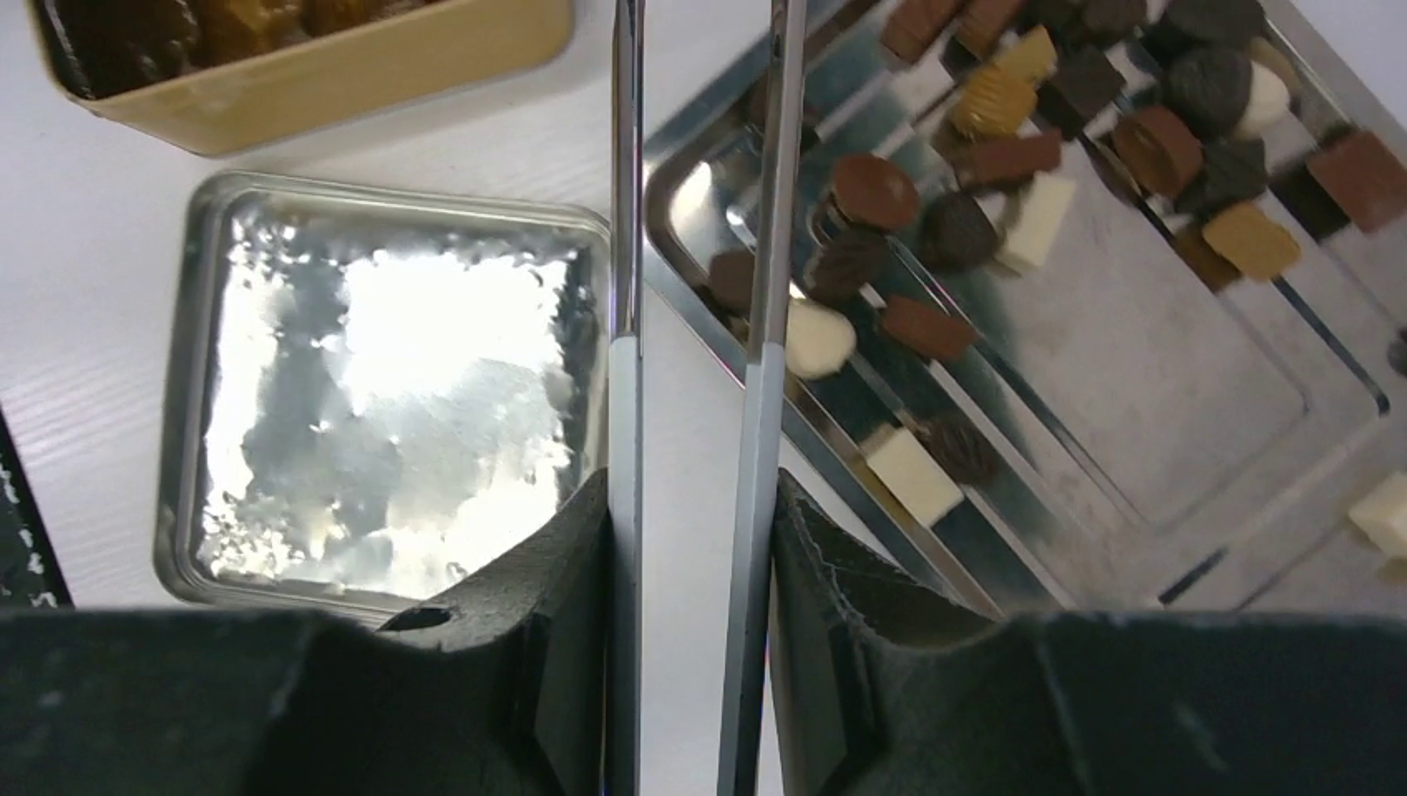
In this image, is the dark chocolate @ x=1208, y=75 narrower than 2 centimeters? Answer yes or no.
No
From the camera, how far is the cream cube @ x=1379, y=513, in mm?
Approximately 283 millimeters.
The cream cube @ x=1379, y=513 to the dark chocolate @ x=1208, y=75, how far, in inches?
Looks like 7.3 inches.
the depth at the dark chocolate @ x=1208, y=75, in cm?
It's about 26.9 centimeters away.
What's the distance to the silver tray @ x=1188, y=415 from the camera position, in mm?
It's roughly 293 millimeters from the lens.
